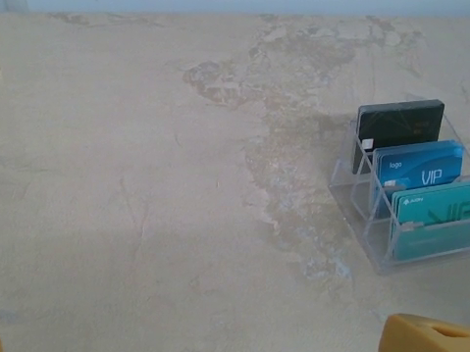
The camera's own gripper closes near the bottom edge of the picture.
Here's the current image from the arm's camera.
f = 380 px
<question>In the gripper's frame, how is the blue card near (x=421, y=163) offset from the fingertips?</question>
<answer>7.9 in right / 1.8 in down / 9.2 in forward</answer>
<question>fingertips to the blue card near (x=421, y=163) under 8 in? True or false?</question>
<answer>false</answer>
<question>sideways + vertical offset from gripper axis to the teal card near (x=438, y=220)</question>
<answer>8.3 in right / 3.4 in down</answer>
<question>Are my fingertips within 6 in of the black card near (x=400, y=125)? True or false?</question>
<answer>false</answer>
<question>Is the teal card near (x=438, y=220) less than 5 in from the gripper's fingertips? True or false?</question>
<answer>false</answer>
